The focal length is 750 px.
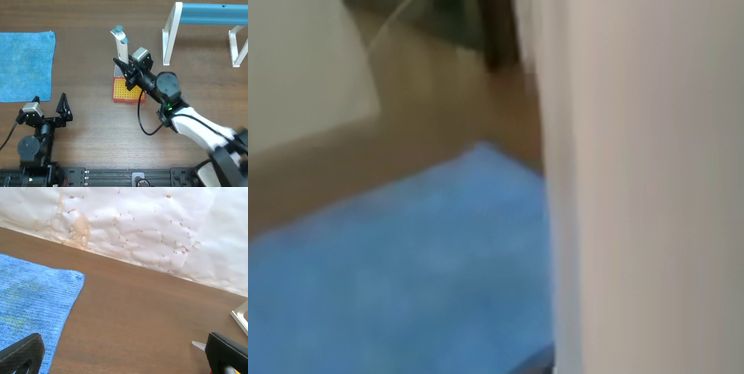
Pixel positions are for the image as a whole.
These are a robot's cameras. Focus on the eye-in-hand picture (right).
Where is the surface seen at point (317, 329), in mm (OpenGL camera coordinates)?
(-113, -93, -554)

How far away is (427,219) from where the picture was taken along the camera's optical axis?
25.97 inches

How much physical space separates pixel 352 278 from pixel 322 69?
1.248m

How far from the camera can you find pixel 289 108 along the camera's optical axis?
1.775m

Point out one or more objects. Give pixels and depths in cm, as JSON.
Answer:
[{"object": "cloth", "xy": [334, 326], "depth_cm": 55.2}, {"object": "pipette", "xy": [702, 120], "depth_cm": 5.1}]

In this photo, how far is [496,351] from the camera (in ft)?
1.586

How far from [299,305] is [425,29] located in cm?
84.7

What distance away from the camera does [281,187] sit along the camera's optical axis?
78.6cm

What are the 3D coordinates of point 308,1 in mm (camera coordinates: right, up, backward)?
(-387, 400, -1718)

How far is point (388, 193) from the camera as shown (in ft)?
2.350

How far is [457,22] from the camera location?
125.3 centimetres

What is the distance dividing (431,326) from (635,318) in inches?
18.75

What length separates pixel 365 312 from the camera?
55.7 centimetres

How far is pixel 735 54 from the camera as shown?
0.049 m
